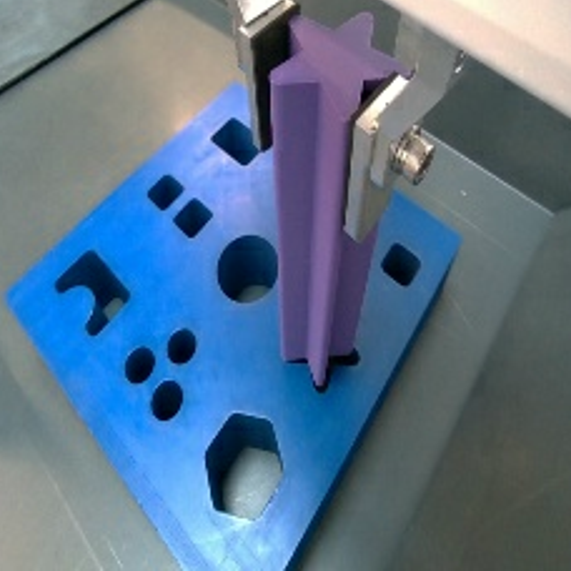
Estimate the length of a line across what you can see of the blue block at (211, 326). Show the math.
Real span: about 22.7 cm
Edges: (74, 234), (362, 428)
Apparent span = sqrt((362 - 74)^2 + (428 - 234)^2) = 347 px
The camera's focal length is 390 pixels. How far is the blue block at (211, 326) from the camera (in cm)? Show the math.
Depth = focal length * real span / apparent span = 390 * 22.7 / 347 = 25.5 cm
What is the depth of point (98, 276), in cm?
29.6
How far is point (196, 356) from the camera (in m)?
0.238
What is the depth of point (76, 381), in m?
0.233
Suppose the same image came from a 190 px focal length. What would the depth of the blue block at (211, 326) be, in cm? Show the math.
Depth = focal length * real span / apparent span = 190 * 22.7 / 347 = 12.4 cm
